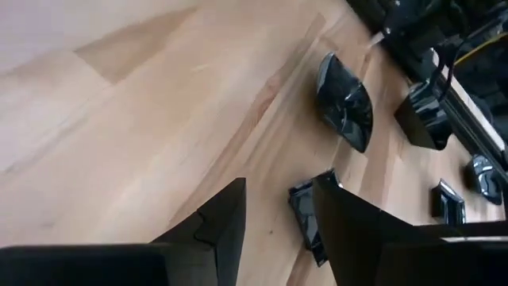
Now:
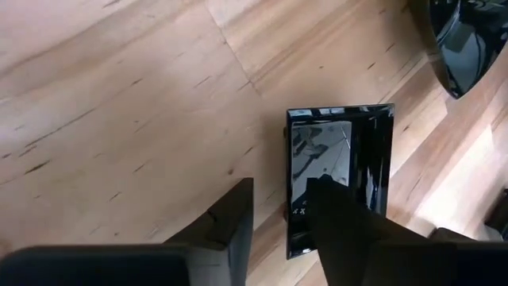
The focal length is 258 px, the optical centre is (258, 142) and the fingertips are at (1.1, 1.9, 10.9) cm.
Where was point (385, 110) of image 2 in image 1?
[333, 172]
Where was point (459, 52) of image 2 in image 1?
[352, 132]
